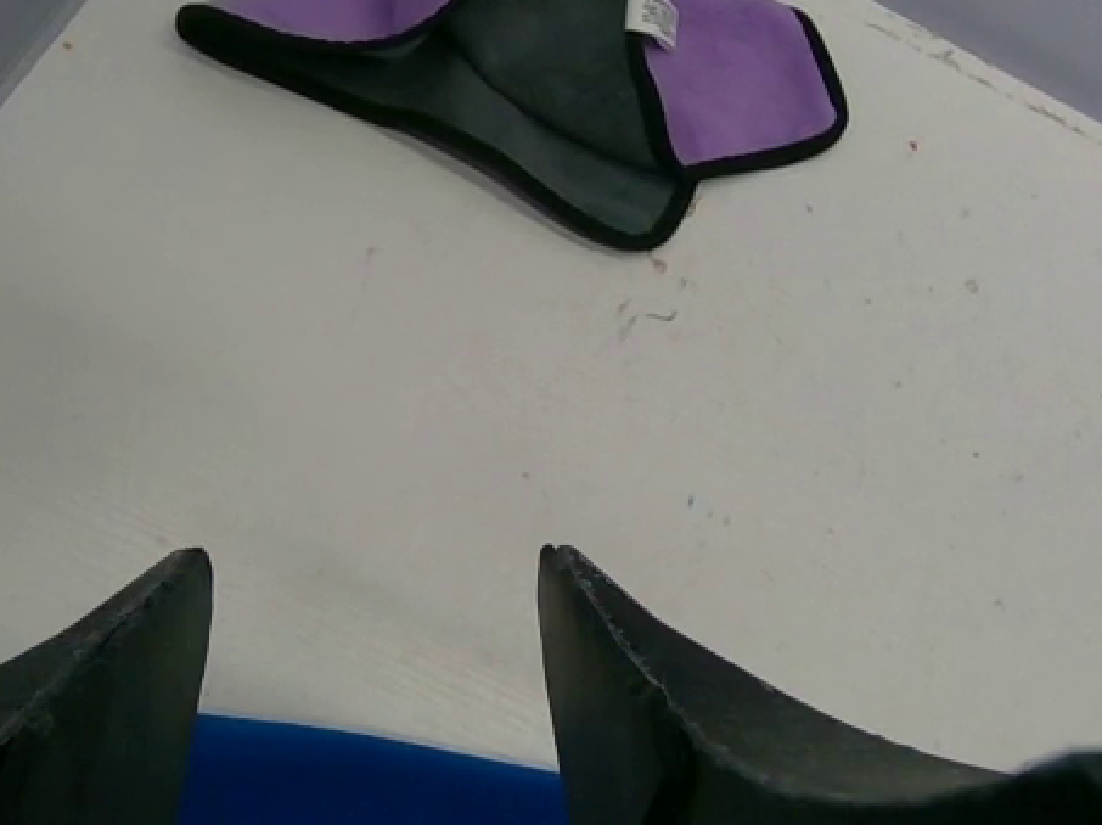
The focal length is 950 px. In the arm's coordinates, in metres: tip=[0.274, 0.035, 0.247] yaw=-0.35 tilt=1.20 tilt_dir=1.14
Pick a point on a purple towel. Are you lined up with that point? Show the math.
Purple towel: pixel (743, 83)
Where the gripper would land if lowered vertically: (285, 672)
Error right in the image ~ 0.227 m
Error up in the image ~ 0.304 m
Image right, in the arm's axes = (cos(yaw), sin(yaw)) = (cos(-0.35), sin(-0.35)) = (0.939, -0.343)
Image up, in the arm's axes = (-sin(yaw), cos(yaw)) = (0.343, 0.939)
Move = error right * image right + error up * image up = 0.227 * (0.939, -0.343) + 0.304 * (0.343, 0.939) = (0.317, 0.208) m
Goal = tip + move = (0.274, 0.035) + (0.317, 0.208) = (0.591, 0.243) m
Distance to move = sqrt(0.317**2 + 0.208**2) = 0.379 m
Lined up (within 0.02 m)? 0.379 >= 0.02, so no
